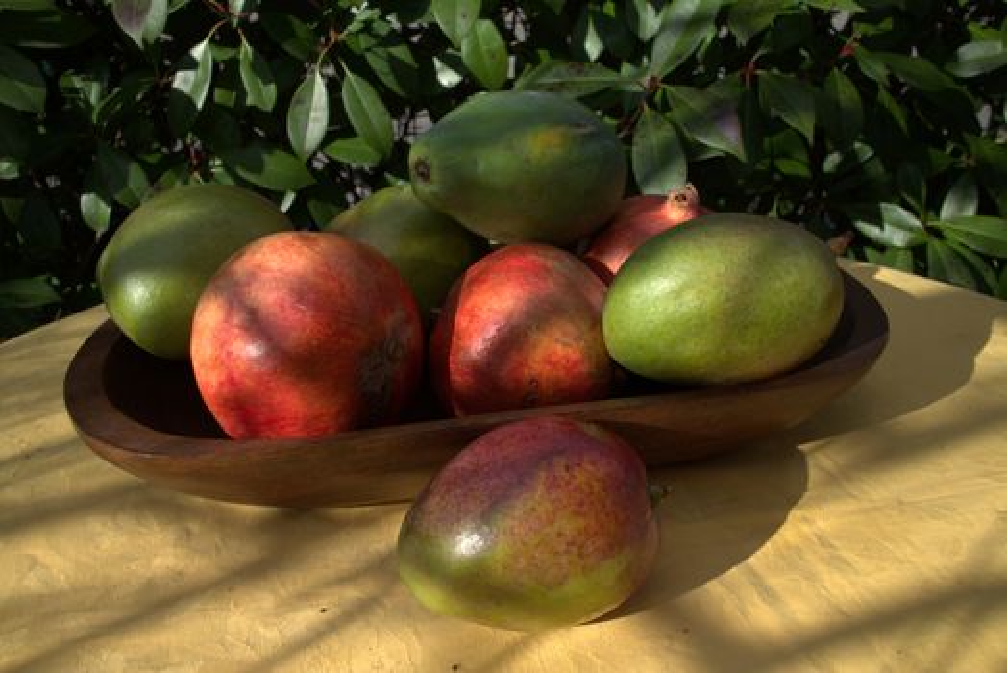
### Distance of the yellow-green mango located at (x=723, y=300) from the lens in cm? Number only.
78.5

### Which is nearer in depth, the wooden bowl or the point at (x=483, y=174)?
wooden bowl

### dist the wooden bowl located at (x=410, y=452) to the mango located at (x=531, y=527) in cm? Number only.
8.2

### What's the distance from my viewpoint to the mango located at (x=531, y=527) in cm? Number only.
70.0

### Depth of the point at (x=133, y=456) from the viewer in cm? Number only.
75.3

